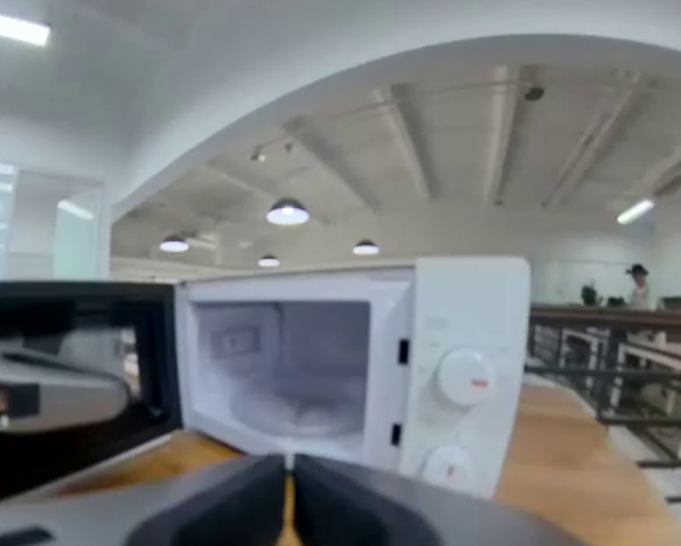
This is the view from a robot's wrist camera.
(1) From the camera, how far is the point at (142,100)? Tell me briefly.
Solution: The camera is separated from the point at (142,100) by 2.40 metres.
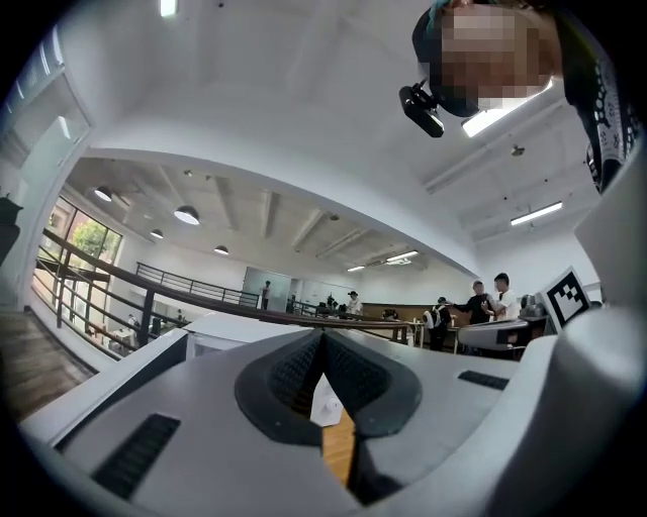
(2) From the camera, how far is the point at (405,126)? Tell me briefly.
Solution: The camera is separated from the point at (405,126) by 1.69 metres.
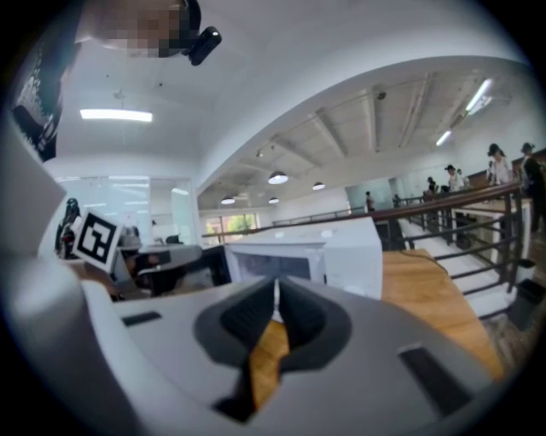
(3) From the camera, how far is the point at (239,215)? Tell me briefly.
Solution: The camera is separated from the point at (239,215) by 5.61 metres.
